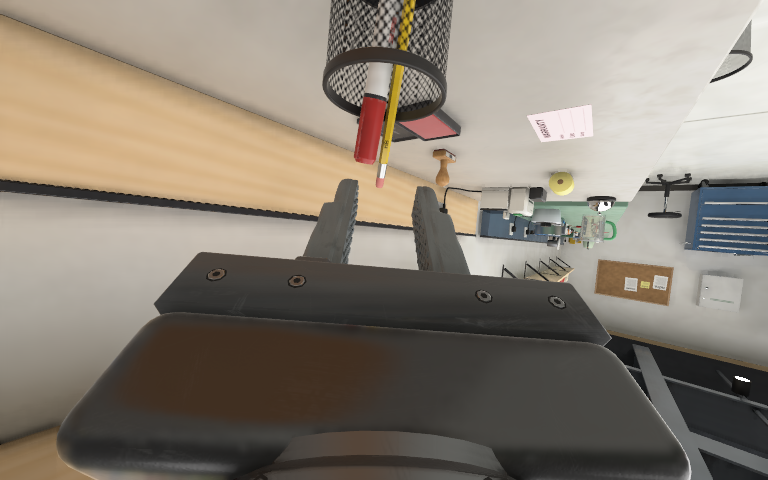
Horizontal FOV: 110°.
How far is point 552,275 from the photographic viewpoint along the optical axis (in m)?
3.133

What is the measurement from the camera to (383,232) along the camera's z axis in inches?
35.01

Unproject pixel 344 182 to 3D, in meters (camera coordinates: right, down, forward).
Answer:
(-0.022, -0.032, 0.149)

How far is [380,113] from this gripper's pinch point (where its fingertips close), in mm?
79

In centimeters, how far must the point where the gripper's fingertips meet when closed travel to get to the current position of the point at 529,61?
24.8

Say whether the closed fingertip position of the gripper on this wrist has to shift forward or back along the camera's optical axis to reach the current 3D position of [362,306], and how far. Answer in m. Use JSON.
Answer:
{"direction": "back", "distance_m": 0.095}

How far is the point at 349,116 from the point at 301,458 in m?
0.487

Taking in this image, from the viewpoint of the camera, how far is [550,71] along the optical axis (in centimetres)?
29.3

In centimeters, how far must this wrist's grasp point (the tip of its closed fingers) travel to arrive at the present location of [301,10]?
20.7

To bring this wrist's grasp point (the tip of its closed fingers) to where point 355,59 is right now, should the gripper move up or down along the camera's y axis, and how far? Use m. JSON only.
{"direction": "up", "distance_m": 0.071}

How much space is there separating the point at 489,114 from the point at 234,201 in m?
0.440

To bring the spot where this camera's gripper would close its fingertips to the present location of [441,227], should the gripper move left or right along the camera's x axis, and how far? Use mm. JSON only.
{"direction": "right", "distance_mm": 25}

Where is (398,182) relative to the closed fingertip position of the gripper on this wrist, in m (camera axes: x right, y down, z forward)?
(0.043, -0.151, 0.668)

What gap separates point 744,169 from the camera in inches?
123.96

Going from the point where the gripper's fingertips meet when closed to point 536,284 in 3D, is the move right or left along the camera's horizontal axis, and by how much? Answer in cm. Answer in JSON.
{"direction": "right", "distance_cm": 4.4}

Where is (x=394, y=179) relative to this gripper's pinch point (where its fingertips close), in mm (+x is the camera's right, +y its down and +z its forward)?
(30, -157, 651)

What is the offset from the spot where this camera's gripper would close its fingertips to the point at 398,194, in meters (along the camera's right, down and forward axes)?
(0.044, -0.115, 0.673)

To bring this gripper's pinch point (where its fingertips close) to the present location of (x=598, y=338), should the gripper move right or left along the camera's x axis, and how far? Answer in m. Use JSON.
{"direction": "right", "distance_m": 0.052}

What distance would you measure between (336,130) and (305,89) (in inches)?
6.07

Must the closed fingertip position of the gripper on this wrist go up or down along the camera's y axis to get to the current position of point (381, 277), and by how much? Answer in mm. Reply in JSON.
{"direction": "down", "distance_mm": 36}
